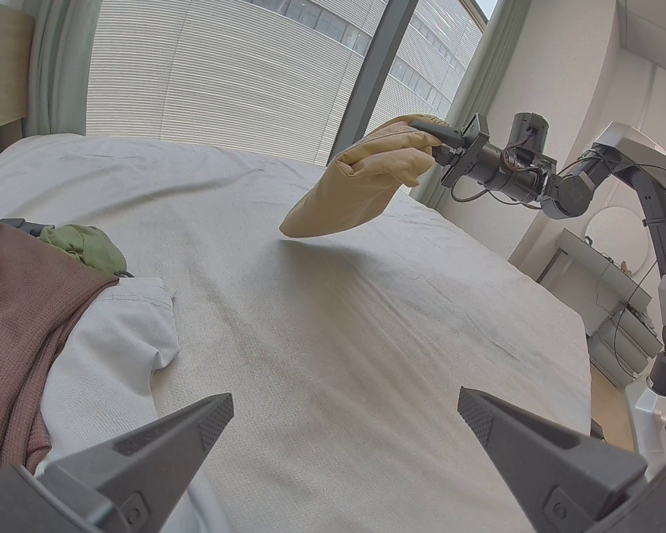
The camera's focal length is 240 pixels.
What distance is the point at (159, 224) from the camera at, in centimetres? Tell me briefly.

Roughly 33.3 centimeters.

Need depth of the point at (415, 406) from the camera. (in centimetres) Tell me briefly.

The depth is 22.7 centimeters.

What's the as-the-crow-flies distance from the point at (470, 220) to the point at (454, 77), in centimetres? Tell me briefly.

Straight line: 116.2 centimeters.

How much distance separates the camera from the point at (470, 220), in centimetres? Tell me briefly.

The depth is 186.8 centimeters.

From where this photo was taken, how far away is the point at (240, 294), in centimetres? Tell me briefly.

Estimated at 28.0 centimeters.

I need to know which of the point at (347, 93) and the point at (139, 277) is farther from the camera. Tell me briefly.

I think the point at (347, 93).

